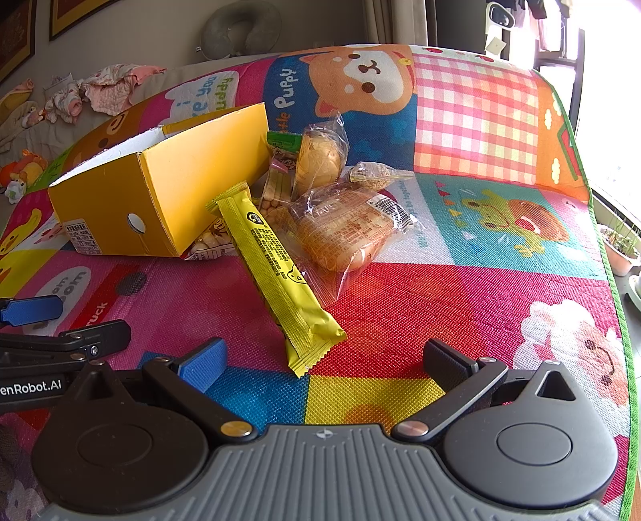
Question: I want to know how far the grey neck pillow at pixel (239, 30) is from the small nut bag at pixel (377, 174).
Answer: 1.098 metres

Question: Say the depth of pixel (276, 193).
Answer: 0.230 metres

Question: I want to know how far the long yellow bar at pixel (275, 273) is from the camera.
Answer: 0.158 metres

